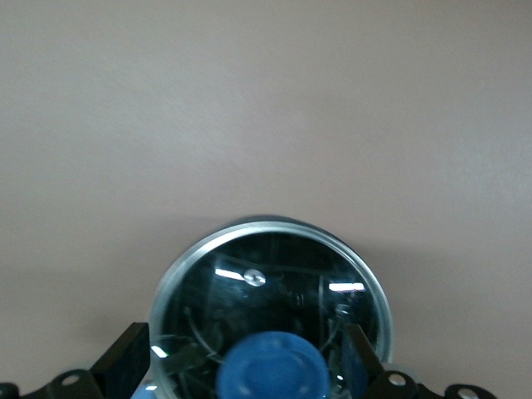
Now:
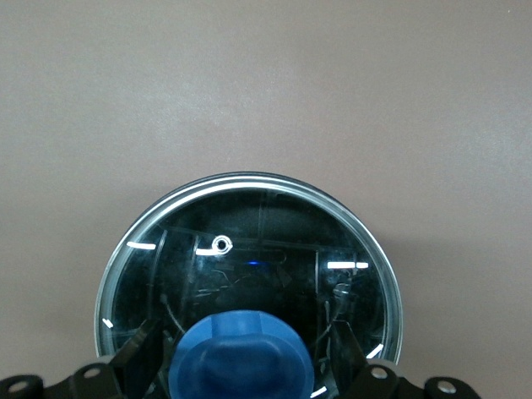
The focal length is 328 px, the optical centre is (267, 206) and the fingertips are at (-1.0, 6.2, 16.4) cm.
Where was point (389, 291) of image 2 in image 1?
[381, 309]
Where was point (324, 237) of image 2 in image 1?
[327, 265]
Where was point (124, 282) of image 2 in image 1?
[171, 304]
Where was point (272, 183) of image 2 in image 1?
[288, 227]
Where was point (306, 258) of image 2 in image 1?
[311, 279]
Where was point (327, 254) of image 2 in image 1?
[329, 277]
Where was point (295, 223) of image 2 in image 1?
[303, 254]
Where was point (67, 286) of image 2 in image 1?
[102, 299]
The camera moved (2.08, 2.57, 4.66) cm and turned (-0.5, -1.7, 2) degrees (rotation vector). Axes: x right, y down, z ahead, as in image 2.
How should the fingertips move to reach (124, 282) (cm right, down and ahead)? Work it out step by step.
Match in image 1: (171, 304)
Lens distortion: small
With the camera's turn undone = (171, 304) rotated by (0.5, 1.7, -2) degrees = (185, 303)
Disparity in x = 185 - 124 = 61 px
Pixels from centre = 185 - 267 = -82 px
Depth = (focal length · move right - pixels from centre · move ahead) / disparity = (328 · 2.08 - (-82) · 4.66) / 61 = (682.24 - (-382.12)) / 61 = 1064.36 / 61 = 17.4 cm
Right of the camera = (x - centre x) · depth / focal length = (124 - 267) · 17.4 / 328 = -7.6 cm
Down from the camera = (y - centre y) · depth / focal length = (282 - 206) · 17.4 / 328 = 4.0 cm
From the fingertips = (right, down, depth) - fingertips = (-7.6, 4.0, 17.4) - (-1.0, 6.2, 16.4) = (-6.6, -2.2, 1.0) cm
Between the fingers? no
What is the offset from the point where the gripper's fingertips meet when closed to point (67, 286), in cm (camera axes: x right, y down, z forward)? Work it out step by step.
Match in image 1: (102, 299)
Lens distortion: small
With the camera's turn undone = (102, 299) rotated by (0.5, 1.7, -2) degrees = (118, 300)
Disparity in x = 118 - 67 = 51 px
Pixels from centre = 118 - 267 = -149 px
Depth = (focal length · move right - pixels from centre · move ahead) / disparity = (328 · 2.08 - (-149) · 4.66) / 51 = (682.24 - (-694.34)) / 51 = 1376.58 / 51 = 27.0 cm
Right of the camera ≈ -16.7 cm
Down from the camera ≈ 6.6 cm
From the fingertips = (right, down, depth) - fingertips = (-16.7, 6.6, 27.0) - (-1.0, 6.2, 16.4) = (-15.7, 0.4, 10.6) cm
Between the fingers? no
